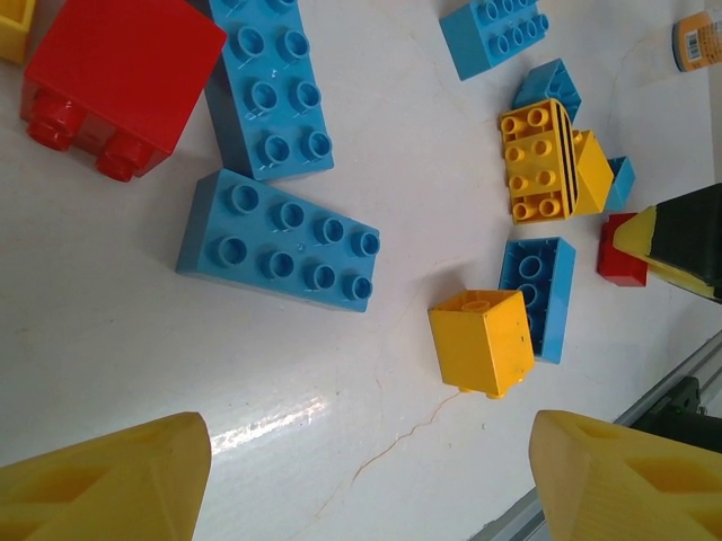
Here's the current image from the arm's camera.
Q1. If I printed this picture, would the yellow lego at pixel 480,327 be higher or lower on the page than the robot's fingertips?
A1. Higher

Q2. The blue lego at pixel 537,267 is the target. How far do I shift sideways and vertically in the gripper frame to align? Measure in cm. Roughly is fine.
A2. Right by 9 cm, down by 3 cm

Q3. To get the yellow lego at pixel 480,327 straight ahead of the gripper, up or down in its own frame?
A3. Down

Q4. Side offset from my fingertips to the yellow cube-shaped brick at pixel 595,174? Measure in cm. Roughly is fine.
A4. Right by 13 cm

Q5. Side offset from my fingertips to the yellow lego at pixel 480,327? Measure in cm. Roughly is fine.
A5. Right by 5 cm

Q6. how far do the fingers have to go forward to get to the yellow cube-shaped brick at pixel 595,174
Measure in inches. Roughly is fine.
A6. About 7 in

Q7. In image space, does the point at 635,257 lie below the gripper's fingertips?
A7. No

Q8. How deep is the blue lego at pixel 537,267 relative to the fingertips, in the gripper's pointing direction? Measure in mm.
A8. About 147 mm

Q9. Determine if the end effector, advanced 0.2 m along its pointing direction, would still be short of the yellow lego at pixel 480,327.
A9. No

